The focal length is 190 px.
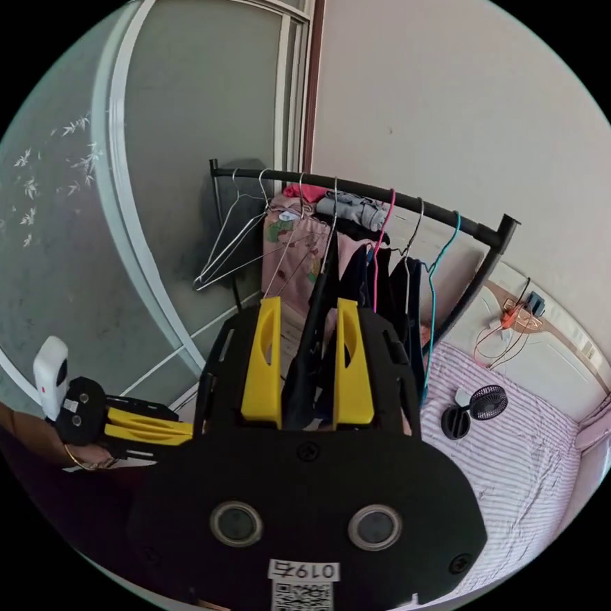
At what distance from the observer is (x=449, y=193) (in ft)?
2.769

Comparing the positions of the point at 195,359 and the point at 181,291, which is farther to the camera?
the point at 195,359

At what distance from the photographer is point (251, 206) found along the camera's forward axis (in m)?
1.182

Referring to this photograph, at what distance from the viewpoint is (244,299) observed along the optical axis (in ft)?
4.926

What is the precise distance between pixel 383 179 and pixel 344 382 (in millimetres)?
1400

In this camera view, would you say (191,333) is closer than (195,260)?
No

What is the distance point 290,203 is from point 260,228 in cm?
31.0

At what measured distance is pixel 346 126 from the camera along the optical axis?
3.176ft

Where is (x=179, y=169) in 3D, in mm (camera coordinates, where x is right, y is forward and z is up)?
(-638, 707, 673)

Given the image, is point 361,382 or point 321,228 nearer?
point 361,382

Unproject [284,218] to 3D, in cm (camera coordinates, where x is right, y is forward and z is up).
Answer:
(-13.6, 116.2, 55.2)

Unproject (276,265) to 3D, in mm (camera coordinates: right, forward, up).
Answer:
(-201, 1332, 278)

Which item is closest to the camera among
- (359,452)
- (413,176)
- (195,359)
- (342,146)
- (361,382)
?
(359,452)

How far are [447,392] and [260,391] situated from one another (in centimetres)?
138.1

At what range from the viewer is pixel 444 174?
2.607 ft

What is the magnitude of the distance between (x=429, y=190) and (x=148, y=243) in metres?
1.622

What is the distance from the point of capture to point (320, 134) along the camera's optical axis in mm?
1097

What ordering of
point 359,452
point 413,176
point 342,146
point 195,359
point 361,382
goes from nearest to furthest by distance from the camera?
point 359,452 → point 361,382 → point 413,176 → point 342,146 → point 195,359

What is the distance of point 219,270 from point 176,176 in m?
0.666

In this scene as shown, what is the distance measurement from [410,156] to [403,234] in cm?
55.2

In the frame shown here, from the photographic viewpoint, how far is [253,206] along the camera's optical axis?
119.7 centimetres

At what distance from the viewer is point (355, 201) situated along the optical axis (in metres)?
0.909

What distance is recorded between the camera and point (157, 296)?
925mm
